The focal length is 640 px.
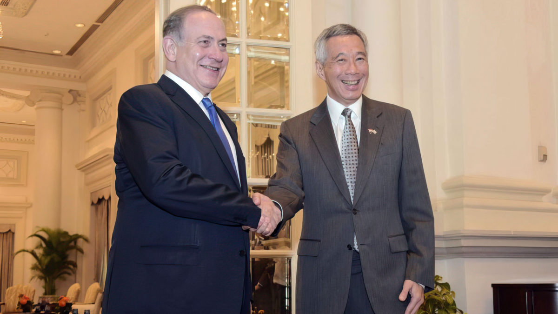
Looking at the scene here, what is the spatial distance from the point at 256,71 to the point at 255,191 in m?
0.75

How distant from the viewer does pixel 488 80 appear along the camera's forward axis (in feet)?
14.0

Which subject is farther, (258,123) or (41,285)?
(41,285)

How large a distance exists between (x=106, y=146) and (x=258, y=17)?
7.85 metres

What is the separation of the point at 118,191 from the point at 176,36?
602mm

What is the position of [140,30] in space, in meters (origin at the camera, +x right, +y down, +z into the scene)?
(-2.16, -1.97, 9.88)

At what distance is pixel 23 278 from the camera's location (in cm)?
1543

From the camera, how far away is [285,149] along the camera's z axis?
8.15ft

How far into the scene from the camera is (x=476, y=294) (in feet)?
12.8

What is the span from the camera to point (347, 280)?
2.15 metres

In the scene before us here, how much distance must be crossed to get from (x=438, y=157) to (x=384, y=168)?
6.83 feet

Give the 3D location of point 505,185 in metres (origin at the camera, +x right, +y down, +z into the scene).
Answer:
(1.47, 0.18, 4.13)

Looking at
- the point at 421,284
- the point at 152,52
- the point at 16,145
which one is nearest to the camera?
the point at 421,284

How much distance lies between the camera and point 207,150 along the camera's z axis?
80.4 inches

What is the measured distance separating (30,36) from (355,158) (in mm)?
10116

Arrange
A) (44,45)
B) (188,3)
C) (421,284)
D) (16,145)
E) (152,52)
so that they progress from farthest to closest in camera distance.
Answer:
1. (16,145)
2. (44,45)
3. (152,52)
4. (188,3)
5. (421,284)

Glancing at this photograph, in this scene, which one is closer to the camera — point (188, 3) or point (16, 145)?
point (188, 3)

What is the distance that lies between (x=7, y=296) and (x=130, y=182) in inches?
388

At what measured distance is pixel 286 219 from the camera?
230cm

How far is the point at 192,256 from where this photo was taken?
1923 mm

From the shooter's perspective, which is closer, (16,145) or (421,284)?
(421,284)

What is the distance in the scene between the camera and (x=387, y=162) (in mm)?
2289

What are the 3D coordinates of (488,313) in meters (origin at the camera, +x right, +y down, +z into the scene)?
(1.30, 0.97, 3.94)
